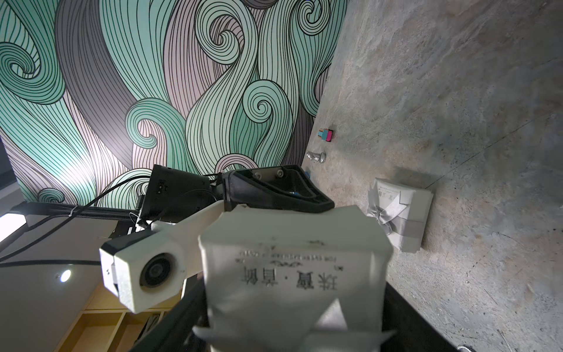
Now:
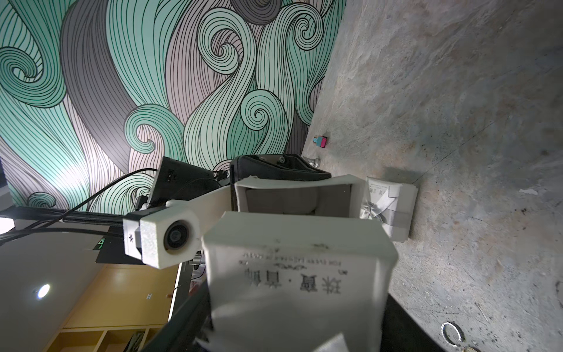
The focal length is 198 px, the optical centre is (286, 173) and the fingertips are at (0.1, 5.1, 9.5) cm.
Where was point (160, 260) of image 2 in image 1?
[136, 303]
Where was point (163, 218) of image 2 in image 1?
[138, 255]
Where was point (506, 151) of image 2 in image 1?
[545, 158]
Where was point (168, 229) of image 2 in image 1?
[145, 265]
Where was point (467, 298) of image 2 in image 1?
[488, 323]
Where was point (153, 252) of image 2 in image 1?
[128, 294]
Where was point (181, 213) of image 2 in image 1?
[161, 246]
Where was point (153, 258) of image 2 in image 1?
[128, 301]
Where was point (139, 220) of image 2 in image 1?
[114, 255]
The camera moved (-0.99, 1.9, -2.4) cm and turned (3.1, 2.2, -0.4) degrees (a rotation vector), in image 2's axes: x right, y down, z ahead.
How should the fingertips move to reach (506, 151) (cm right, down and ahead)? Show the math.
Same point in image 1: (545, 158)
Lens distortion: small
Without the rotation = (545, 158) rotated by (-3.1, -2.2, 0.4) degrees = (525, 171)
Shift in y = 171 - 151 = 20 px
Pixels from centre = 171 - 173 = -2 px
Depth = (focal length · move down - pixels from centre · move ahead) / shift = (198 · 1.9 - (-2) · (-2.4)) / 20 = (376.2 - 4.8) / 20 = 371.4 / 20 = 18.6 cm
Right of the camera = (x - centre x) · depth / focal length = (506 - 286) · 18.6 / 198 = 20.7 cm
Down from the camera = (y - centre y) · depth / focal length = (151 - 173) · 18.6 / 198 = -2.1 cm
From the fingertips = (right, down, depth) - fingertips = (20.7, -2.1, 18.6) - (0.1, 5.1, 9.5) = (20.6, -7.2, 9.1) cm
Between the fingers? no
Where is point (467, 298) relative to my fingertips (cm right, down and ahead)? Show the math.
Same point in image 1: (488, 323)
Lens distortion: small
Without the rotation = (488, 323) rotated by (-3.1, -2.2, 0.4) degrees = (480, 336)
Shift in y = 336 - 298 = 38 px
Pixels from centre = 336 - 173 = 163 px
Depth = (focal length · move down - pixels from centre · move ahead) / shift = (198 · 1.9 - 163 · (-2.4)) / 38 = (376.2 - (-391.2)) / 38 = 767.4 / 38 = 20.2 cm
Right of the camera ≈ 18.5 cm
Down from the camera ≈ 11.9 cm
From the fingertips = (right, down, depth) - fingertips = (18.5, 11.9, 20.2) - (0.1, 5.1, 9.5) = (18.4, 6.8, 10.7) cm
Between the fingers? no
